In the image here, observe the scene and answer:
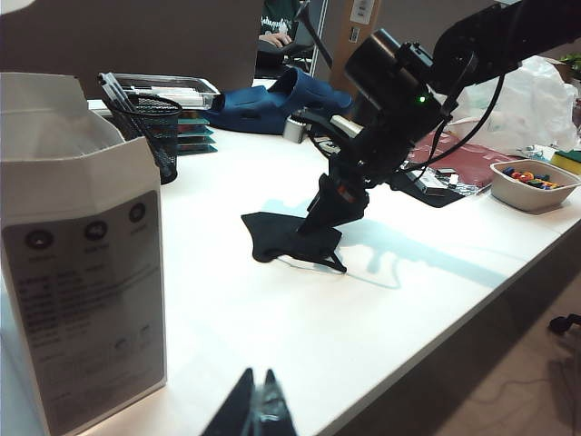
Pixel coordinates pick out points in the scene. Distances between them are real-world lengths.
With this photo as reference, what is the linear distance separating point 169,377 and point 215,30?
74.2cm

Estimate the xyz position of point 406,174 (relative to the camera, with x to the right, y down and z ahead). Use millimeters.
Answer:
(197, -81, 754)

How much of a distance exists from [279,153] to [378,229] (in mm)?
271

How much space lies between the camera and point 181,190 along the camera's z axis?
1.864ft

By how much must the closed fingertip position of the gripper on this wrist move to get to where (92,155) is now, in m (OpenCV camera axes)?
(-0.078, -0.065, 0.081)

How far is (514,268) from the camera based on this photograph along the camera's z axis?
1.784 feet

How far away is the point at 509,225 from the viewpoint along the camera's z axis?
2.156 ft

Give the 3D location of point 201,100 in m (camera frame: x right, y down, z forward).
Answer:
(-0.167, -0.204, 0.710)

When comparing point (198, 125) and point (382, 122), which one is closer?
point (382, 122)

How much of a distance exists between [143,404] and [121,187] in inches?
6.85

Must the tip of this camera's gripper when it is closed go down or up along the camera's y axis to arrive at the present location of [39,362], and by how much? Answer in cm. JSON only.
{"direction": "down", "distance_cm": 3.7}

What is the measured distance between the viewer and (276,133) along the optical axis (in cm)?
83.5

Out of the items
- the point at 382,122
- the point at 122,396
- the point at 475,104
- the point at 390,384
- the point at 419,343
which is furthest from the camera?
the point at 475,104

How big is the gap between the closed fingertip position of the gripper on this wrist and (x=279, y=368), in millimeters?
257

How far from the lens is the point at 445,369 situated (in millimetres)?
1327

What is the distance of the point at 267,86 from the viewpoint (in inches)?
46.33

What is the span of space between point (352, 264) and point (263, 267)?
10.7cm

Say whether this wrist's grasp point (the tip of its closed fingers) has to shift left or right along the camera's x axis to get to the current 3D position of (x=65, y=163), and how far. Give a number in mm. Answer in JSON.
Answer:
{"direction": "left", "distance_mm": 86}

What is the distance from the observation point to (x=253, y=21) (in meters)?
0.90

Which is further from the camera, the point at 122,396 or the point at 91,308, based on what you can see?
the point at 122,396

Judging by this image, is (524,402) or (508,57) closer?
(508,57)

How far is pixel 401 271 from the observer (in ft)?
1.61

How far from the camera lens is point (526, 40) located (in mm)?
356

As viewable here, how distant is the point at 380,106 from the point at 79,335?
34.9 cm

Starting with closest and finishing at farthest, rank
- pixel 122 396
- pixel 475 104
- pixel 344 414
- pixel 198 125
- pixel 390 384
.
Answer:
pixel 122 396 → pixel 344 414 → pixel 390 384 → pixel 198 125 → pixel 475 104

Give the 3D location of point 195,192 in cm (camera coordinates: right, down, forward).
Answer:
(-14.2, -3.7, 57.0)

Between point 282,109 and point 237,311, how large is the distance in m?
0.53
